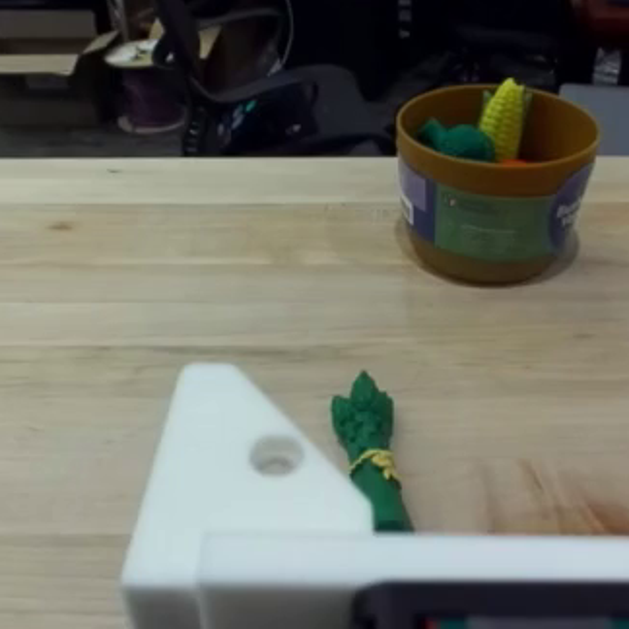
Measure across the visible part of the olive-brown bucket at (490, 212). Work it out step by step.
True span: about 12.1 cm
Opposite edges: (400, 184), (585, 184)
Apparent span = 585 - 400 = 185 px
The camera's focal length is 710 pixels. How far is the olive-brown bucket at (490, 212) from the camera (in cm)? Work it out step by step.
Depth = focal length * true span / apparent span = 710 * 12.1 / 185 = 46.4 cm
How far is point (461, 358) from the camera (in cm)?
43.7
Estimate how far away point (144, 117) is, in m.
2.709
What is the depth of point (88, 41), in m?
2.743
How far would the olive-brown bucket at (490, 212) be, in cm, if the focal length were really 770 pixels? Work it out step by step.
Depth = focal length * true span / apparent span = 770 * 12.1 / 185 = 50.4 cm
